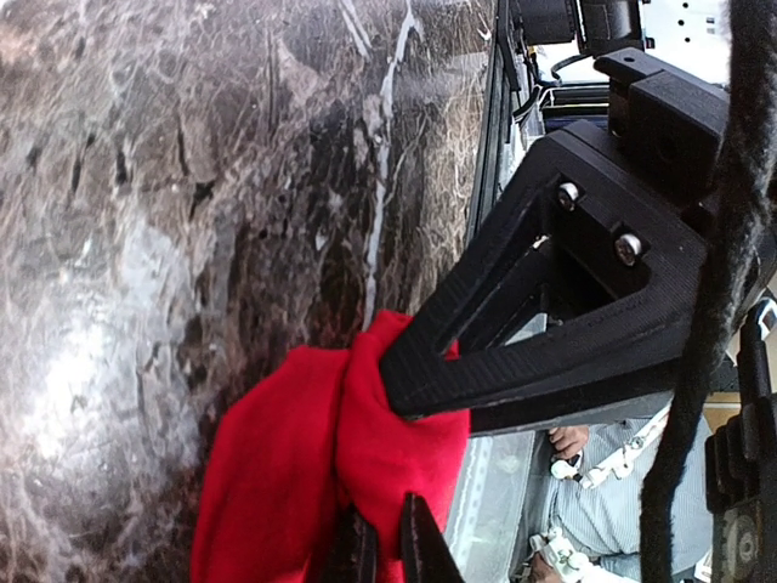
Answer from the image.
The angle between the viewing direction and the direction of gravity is 64 degrees.
